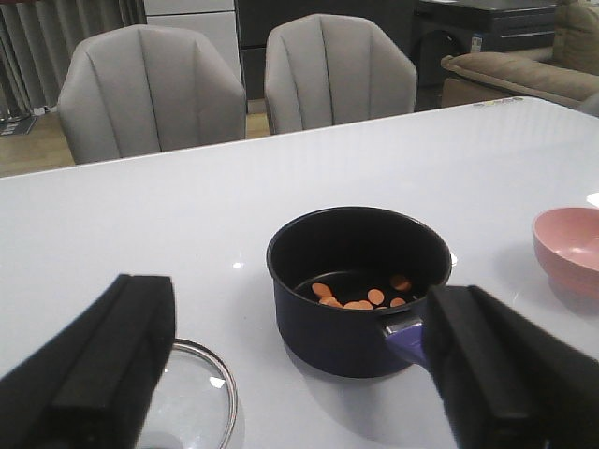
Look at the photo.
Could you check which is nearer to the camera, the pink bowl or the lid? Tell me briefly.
Looks like the lid.
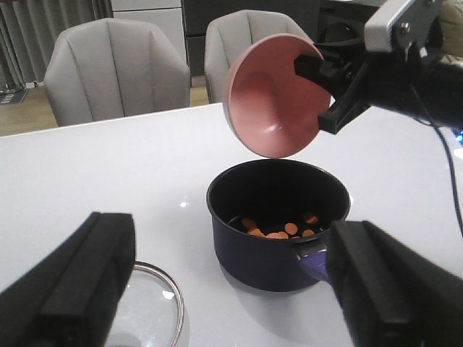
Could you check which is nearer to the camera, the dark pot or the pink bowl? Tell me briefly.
Looks like the pink bowl.
